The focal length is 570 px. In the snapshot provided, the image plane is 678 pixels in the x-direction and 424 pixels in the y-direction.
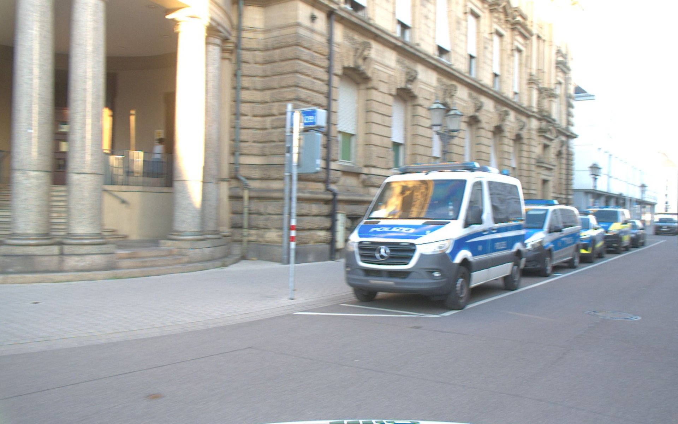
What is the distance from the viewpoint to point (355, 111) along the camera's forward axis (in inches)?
780

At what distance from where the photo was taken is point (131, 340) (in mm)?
7046

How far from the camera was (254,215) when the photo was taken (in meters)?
16.7

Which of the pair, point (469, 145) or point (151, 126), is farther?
point (469, 145)

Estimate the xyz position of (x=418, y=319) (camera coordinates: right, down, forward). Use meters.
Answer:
(1.10, 1.57, 8.43)

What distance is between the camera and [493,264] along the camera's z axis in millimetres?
10557

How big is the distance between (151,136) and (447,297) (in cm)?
1419

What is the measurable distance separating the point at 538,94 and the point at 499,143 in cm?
766

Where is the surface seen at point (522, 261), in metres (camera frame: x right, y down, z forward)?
(3.92, 1.12, 12.54)

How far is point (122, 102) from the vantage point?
20.1m

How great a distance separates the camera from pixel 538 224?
1587 centimetres

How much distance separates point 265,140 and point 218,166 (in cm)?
219

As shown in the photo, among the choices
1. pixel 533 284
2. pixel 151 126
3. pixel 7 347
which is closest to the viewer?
pixel 7 347

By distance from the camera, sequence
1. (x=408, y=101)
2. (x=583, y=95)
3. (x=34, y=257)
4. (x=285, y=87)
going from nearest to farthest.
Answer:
(x=34, y=257), (x=285, y=87), (x=408, y=101), (x=583, y=95)

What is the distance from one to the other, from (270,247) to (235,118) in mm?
3709

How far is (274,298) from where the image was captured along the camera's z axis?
1020cm

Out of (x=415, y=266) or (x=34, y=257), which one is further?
(x=34, y=257)

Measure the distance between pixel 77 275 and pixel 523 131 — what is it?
2848 centimetres

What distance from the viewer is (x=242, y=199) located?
16.7 m

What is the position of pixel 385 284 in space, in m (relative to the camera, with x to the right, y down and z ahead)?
(0.65, 1.14, 9.00)

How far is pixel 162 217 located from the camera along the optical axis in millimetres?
16832

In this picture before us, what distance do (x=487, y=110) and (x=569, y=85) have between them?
18.1 metres

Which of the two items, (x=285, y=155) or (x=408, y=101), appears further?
(x=408, y=101)
